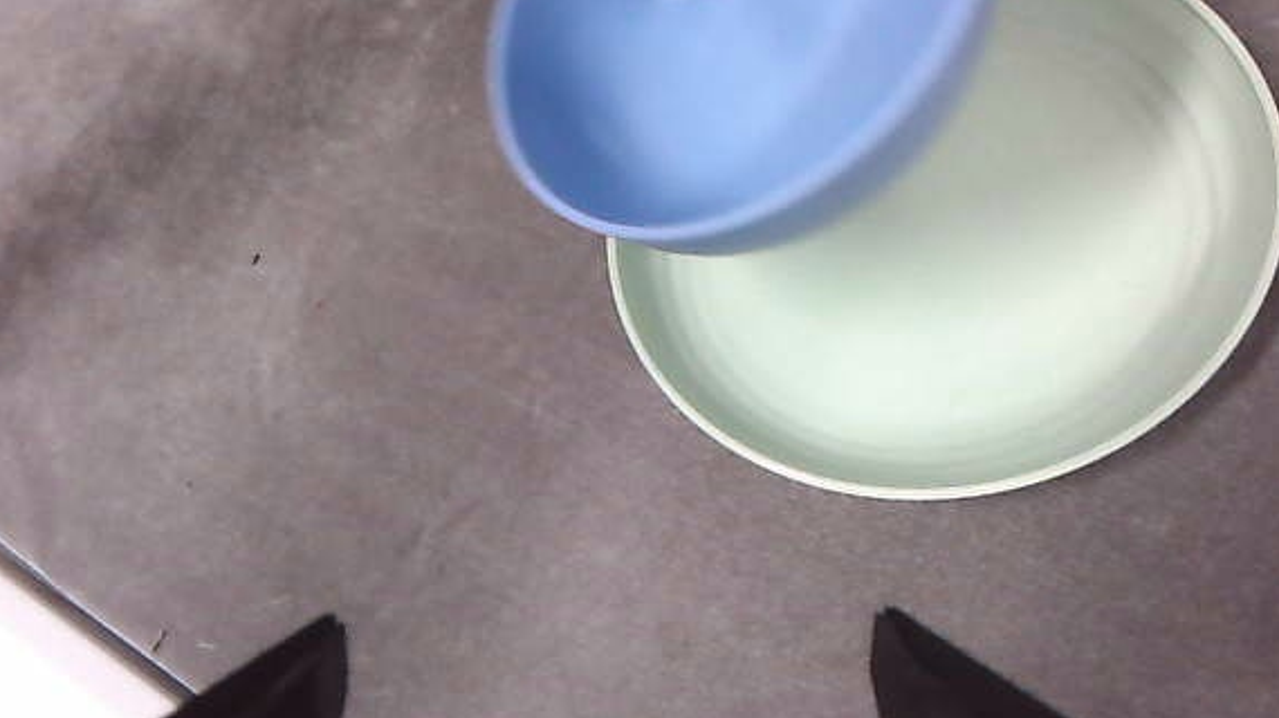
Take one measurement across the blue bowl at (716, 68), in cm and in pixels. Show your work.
True size ≈ 12.5 cm
Edges: (490, 60), (970, 60)
Size in the image = 970 − 490 = 480 px
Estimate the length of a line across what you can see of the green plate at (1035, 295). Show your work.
True size ≈ 18.6 cm
Edges: (734, 450), (1244, 49)
Size in the image = √((1244 − 734)² + (450 − 49)²) = 649 px
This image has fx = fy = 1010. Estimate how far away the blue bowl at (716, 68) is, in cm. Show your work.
Distance = focal length × true size / size in the image = 1010 × 12.5 / 480 = 26.3 cm
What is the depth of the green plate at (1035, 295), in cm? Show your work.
Distance = focal length × true size / size in the image = 1010 × 18.6 / 649 = 28.9 cm
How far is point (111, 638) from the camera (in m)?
0.38
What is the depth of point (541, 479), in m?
0.35
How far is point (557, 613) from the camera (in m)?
0.33
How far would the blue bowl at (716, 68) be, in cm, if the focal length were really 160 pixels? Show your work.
Distance = focal length × true size / size in the image = 160 × 12.5 / 480 = 4.2 cm
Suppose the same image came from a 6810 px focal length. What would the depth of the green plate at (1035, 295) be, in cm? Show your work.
Distance = focal length × true size / size in the image = 6810 × 18.6 / 649 = 195.2 cm
